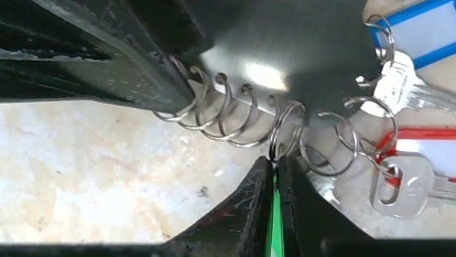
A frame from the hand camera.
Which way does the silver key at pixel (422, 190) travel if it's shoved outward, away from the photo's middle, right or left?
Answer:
right
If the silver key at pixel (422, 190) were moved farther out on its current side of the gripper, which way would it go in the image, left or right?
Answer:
right
